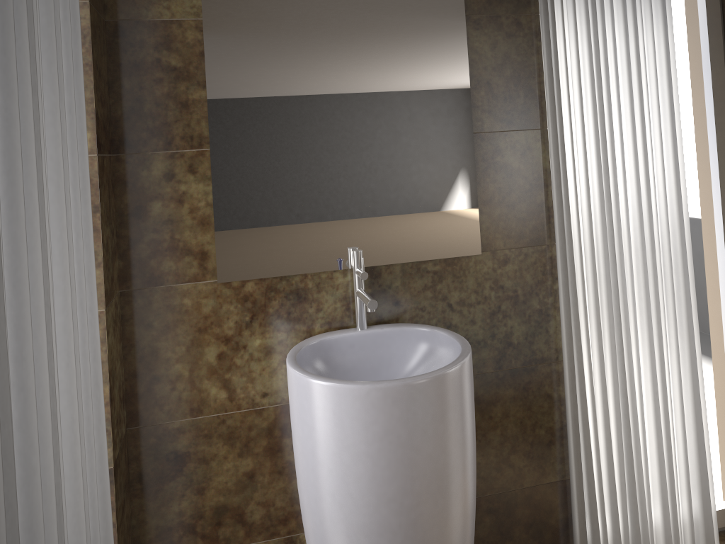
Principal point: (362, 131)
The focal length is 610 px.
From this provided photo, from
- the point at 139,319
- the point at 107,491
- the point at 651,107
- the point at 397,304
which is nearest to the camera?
the point at 107,491

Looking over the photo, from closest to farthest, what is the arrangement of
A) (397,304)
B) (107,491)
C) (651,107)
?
(107,491) → (397,304) → (651,107)

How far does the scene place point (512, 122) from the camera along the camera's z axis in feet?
6.15

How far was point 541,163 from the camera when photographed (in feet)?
6.20

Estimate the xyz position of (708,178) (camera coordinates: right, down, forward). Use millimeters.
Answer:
(1311, 178, 2319)

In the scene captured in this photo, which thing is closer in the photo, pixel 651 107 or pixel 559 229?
pixel 559 229

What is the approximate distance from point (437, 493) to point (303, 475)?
0.31m

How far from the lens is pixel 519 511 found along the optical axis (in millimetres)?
1829

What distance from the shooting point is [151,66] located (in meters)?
1.64

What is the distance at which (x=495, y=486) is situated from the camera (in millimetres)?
1816

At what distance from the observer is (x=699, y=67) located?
2.33 metres

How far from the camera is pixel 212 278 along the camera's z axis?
1.66 metres

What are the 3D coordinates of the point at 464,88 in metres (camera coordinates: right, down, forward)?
(0.30, -0.13, 1.83)

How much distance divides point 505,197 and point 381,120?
455mm

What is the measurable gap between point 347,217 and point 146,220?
0.54m

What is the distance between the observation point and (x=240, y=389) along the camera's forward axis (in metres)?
1.66

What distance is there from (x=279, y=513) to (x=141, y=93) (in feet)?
3.94

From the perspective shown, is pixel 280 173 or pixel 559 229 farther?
pixel 559 229

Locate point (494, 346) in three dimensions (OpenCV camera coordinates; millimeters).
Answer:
(395, 643, 1832)

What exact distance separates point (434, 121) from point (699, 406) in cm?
123

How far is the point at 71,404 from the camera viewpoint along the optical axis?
2.92ft

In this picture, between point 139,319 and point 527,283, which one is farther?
point 527,283

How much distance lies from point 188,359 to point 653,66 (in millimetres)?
1649
